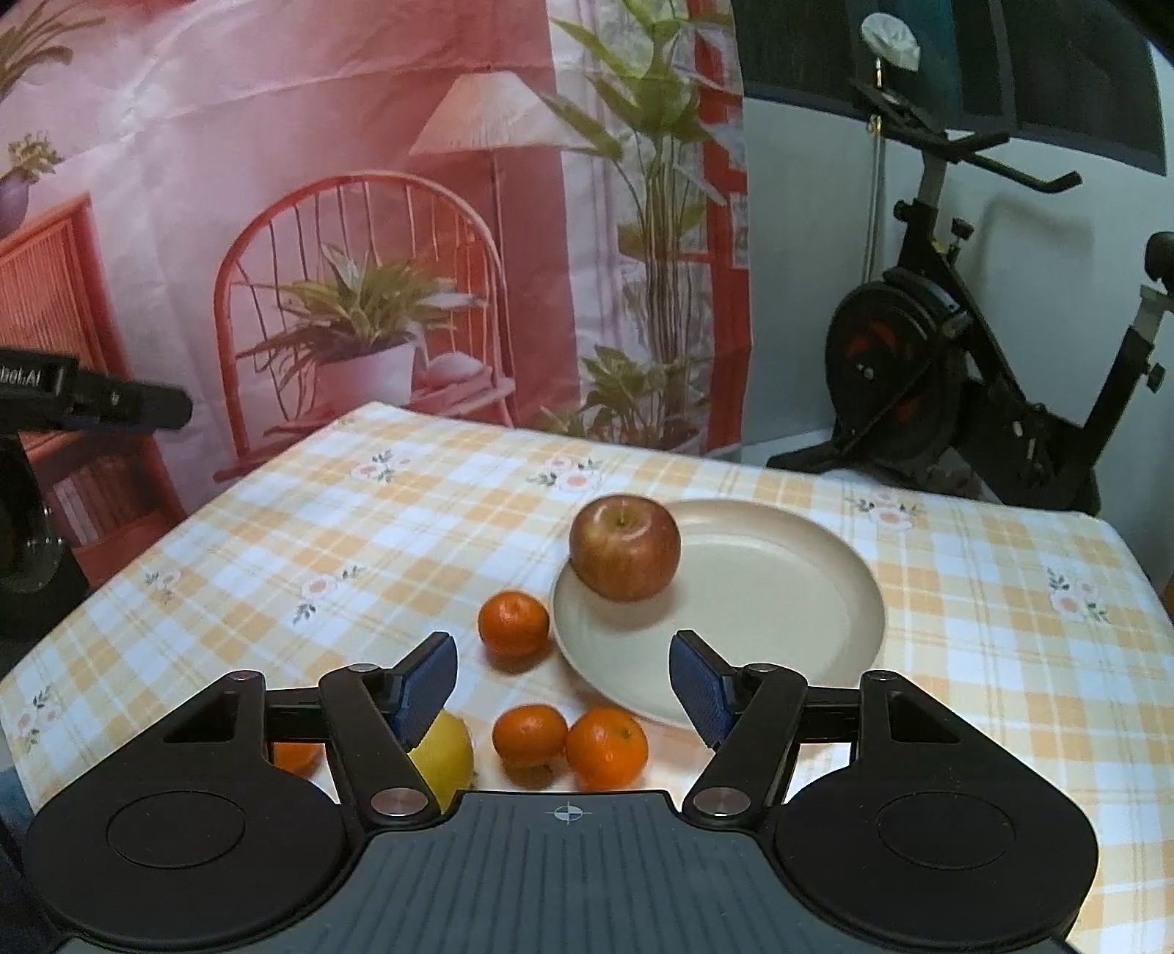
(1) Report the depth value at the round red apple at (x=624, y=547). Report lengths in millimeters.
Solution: I'd estimate 302mm.
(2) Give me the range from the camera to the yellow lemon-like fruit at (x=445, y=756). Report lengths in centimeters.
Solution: That's 21.1cm.
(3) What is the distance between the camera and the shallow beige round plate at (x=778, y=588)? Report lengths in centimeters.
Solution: I'd estimate 32.8cm.
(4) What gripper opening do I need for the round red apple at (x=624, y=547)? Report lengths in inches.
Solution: Somewhere near 2.5in.
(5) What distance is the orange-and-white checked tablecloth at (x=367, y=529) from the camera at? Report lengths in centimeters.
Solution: I'd say 43.6cm.
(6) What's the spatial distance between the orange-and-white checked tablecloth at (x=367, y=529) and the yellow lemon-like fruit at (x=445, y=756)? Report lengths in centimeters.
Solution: 26.6cm
